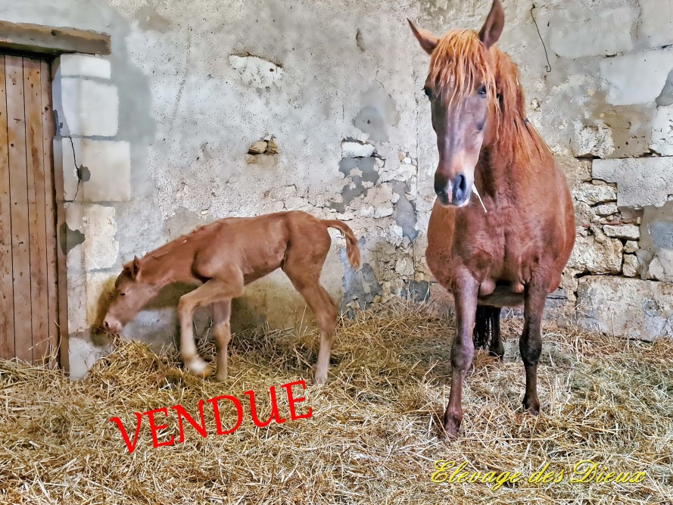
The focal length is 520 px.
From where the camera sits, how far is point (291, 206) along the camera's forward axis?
3.94 m

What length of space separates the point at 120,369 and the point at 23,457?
93 cm

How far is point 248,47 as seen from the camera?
11.9 ft

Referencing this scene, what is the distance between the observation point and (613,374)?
317 cm

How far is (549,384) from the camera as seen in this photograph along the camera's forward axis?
2982 mm

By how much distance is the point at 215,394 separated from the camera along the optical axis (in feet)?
9.57

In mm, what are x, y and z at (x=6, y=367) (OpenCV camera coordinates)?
(-1915, 667, 3008)

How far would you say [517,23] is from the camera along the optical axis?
421 cm

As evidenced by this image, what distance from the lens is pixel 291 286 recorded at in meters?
3.94

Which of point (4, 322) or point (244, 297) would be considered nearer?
point (4, 322)

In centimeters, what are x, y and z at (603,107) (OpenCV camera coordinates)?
(198, -107, 384)

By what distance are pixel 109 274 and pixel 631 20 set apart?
3954 millimetres

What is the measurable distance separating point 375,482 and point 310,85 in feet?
9.62

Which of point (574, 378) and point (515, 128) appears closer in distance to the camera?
point (515, 128)

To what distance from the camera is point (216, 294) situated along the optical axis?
2.96 m

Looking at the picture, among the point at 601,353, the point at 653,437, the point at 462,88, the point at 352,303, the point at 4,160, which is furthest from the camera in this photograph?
the point at 352,303

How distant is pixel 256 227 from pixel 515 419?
5.91 feet

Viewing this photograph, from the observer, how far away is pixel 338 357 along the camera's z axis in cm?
355

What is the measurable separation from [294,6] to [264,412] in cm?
292

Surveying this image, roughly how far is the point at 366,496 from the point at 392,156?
3.16m

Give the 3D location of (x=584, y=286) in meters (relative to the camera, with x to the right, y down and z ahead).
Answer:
(1.91, 0.26, 4.00)

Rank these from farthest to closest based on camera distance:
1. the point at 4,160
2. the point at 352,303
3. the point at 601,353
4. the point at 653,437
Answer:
the point at 352,303
the point at 601,353
the point at 4,160
the point at 653,437

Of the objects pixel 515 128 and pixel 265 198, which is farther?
pixel 265 198
